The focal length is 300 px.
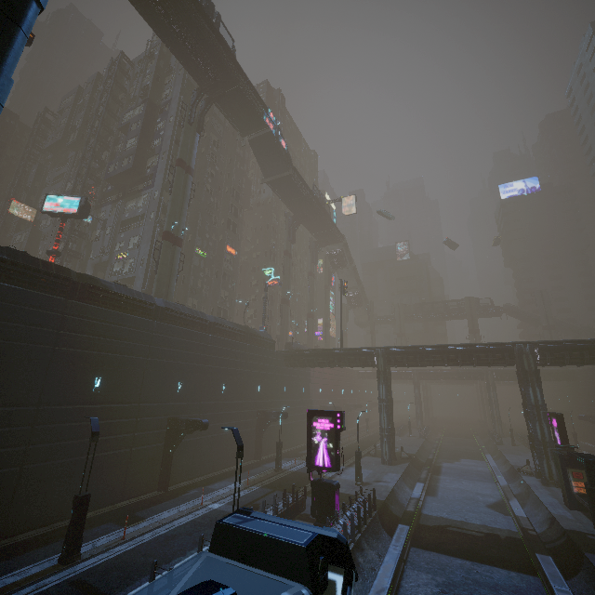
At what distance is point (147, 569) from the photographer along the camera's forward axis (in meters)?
12.2

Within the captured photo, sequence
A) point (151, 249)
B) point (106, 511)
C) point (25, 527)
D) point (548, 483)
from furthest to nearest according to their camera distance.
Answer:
point (151, 249) → point (548, 483) → point (106, 511) → point (25, 527)

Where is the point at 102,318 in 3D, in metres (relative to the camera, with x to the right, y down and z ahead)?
(-12.60, 1.35, 19.25)

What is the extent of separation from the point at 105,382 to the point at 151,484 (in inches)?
328

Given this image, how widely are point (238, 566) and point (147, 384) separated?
759 inches

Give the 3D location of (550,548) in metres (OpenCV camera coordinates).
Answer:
(14.33, 14.17, 16.83)

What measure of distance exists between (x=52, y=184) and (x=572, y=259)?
118 meters

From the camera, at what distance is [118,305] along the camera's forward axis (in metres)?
21.0

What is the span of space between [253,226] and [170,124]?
2493 cm

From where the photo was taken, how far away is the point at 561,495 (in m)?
23.2

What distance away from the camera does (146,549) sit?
13.6 metres

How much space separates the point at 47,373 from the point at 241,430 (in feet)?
61.1

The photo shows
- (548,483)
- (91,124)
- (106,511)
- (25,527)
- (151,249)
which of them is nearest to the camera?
(25,527)

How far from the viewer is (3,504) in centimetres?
1434

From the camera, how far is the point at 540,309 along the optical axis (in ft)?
215

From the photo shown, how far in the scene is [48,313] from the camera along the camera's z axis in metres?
16.7

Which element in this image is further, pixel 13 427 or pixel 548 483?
pixel 548 483

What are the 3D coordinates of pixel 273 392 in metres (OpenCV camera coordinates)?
(-2.94, 11.81, 36.88)

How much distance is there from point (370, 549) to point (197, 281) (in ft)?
112

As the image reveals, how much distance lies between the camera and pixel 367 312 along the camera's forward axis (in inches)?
3088

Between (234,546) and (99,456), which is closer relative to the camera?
(234,546)

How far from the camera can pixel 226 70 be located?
33344 millimetres
